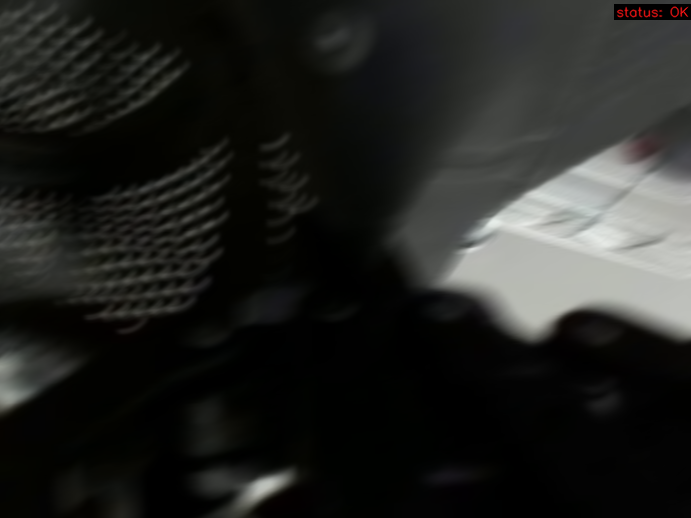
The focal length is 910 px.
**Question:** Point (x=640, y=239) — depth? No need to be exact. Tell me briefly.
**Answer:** Its depth is about 65 centimetres.

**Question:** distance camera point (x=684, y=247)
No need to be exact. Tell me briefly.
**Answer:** About 66 centimetres from the camera.

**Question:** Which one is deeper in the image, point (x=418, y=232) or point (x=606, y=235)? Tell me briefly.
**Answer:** It would be point (x=606, y=235).

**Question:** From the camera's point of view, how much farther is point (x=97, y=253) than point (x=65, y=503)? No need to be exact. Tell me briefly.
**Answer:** About 9 centimetres further away.

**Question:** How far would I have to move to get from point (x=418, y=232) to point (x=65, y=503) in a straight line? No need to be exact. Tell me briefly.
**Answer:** Estimated: 10 centimetres.

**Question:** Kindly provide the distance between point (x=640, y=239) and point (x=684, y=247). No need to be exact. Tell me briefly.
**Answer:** About 3 centimetres apart.

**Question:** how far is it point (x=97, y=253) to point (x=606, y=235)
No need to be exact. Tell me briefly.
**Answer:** About 52 centimetres apart.

